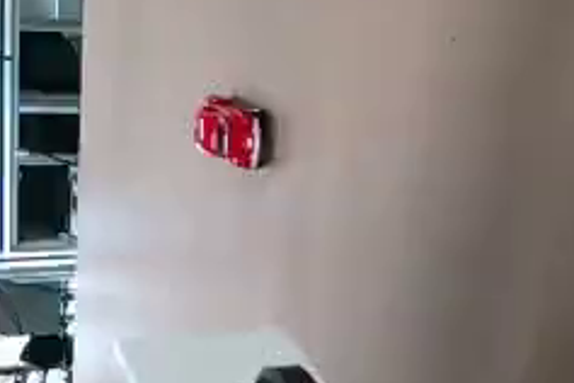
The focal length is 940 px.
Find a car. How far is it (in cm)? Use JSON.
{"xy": [231, 127], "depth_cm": 74.4}
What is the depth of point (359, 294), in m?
0.610
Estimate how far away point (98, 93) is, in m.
1.268
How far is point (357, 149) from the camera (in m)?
0.602
